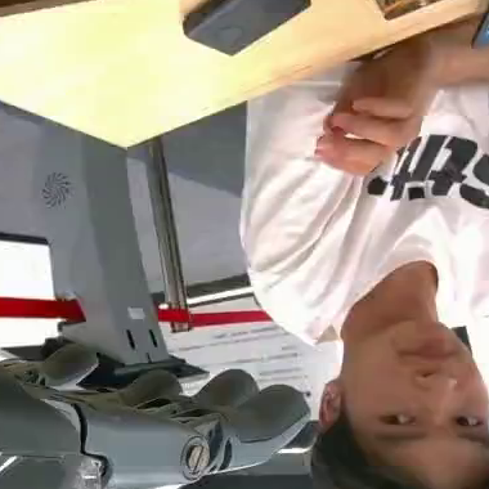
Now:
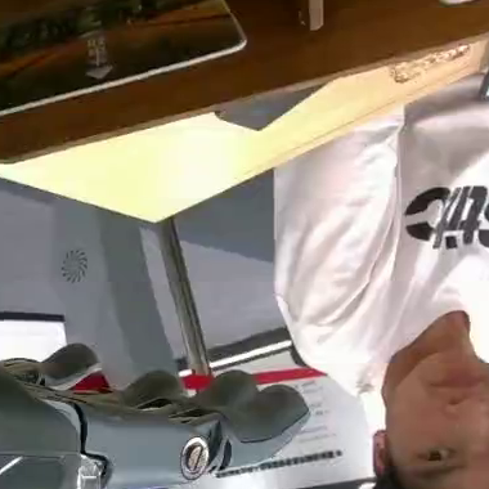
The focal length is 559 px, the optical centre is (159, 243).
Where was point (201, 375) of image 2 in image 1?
[177, 309]
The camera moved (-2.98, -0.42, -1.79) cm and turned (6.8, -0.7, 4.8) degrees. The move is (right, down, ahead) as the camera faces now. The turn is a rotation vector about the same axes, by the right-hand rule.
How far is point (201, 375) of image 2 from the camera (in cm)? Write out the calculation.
In image 1: (177, 309)
Lens distortion: small
With the camera's turn undone = (177, 309) rotated by (-6.8, 0.7, -4.8) degrees = (193, 375)
Parallax in x = 193 - 201 = -8 px, too small to triangulate
Depth ≈ 186.6 cm
